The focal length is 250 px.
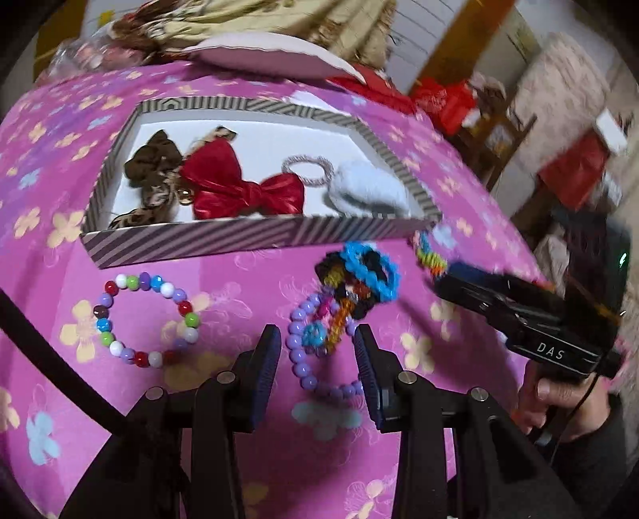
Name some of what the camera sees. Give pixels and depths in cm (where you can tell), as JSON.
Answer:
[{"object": "purple bead bracelet", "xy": [298, 359]}, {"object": "blue crochet ring", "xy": [372, 270]}, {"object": "pink flowered cover", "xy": [240, 288], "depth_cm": 15.8}, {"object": "multicoloured bead bracelet", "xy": [148, 319]}, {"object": "striped box", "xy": [240, 236], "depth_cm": 15.4}, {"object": "red bow", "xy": [244, 186], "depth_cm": 17.8}]

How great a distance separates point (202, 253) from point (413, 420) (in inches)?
6.09

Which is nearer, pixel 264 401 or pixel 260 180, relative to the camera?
pixel 264 401

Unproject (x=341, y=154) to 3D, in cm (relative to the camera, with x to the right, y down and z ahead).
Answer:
(3.0, -15.6, 31.1)

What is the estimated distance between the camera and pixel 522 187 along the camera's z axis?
46.20 inches

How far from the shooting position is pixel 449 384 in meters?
0.172

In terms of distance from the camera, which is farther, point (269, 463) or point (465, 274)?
point (465, 274)

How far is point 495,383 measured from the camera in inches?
7.55

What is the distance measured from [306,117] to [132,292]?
0.318 m

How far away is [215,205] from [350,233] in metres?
0.110

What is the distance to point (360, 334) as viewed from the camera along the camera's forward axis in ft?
0.349

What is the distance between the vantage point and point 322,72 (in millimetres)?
451

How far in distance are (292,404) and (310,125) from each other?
1.155 feet

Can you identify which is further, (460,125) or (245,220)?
(460,125)

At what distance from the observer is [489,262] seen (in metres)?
0.324

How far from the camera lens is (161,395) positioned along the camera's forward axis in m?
0.062

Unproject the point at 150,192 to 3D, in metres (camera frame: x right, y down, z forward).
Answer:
(-0.115, -0.052, 0.132)

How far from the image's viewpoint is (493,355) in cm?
21.2
